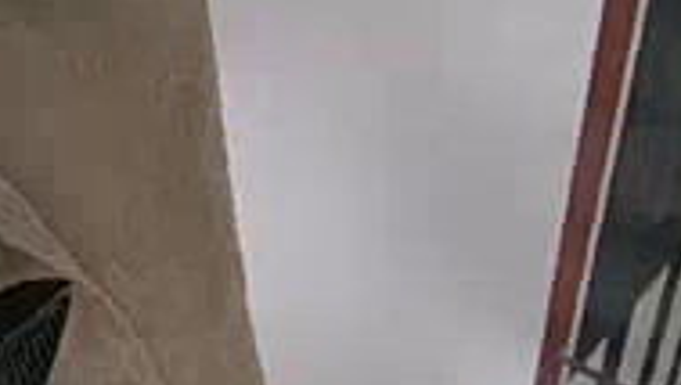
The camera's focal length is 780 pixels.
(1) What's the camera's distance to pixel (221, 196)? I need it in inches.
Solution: 13.0 in
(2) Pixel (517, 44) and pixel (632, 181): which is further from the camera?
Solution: pixel (632, 181)
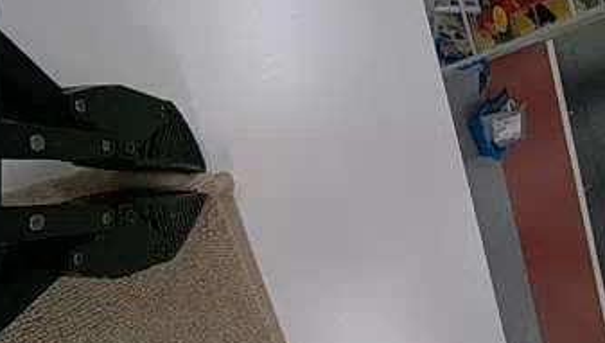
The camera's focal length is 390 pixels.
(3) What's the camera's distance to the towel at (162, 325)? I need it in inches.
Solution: 7.2 in
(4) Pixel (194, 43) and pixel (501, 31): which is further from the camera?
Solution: pixel (501, 31)
